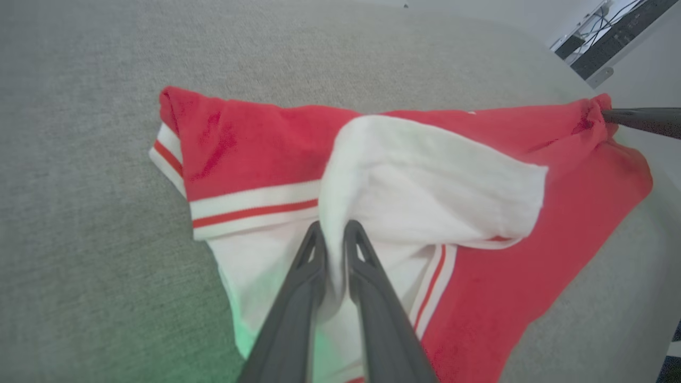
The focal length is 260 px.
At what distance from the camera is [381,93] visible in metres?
0.191

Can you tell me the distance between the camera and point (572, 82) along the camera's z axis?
0.361 meters

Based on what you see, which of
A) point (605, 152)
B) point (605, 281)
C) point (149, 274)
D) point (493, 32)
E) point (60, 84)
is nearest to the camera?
point (149, 274)

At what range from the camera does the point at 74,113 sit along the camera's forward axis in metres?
0.119

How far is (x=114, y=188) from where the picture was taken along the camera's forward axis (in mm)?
108

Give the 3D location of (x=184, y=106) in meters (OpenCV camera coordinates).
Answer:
(-0.072, -0.034, 0.118)

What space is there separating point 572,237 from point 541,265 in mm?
54

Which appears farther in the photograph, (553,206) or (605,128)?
(605,128)

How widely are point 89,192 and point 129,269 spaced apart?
3.9cm

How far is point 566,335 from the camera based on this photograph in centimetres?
15.4

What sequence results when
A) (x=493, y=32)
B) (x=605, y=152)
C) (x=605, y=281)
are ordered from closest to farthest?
(x=605, y=281) < (x=605, y=152) < (x=493, y=32)

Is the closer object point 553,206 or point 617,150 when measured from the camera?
point 553,206

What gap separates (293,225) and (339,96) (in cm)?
10.2

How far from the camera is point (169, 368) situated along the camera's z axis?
8.7 centimetres

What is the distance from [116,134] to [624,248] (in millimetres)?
384

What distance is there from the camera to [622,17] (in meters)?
1.035

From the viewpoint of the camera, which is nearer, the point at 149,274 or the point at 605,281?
the point at 149,274

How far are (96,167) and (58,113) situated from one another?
4.0 centimetres

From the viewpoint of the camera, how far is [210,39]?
17.2 cm

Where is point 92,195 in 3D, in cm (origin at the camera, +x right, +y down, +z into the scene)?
(-10.4, 0.7, 10.4)

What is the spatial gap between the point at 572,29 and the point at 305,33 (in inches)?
55.35

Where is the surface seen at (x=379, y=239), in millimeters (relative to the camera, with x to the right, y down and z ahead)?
(18, 27, 119)

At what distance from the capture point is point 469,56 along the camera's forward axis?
274mm
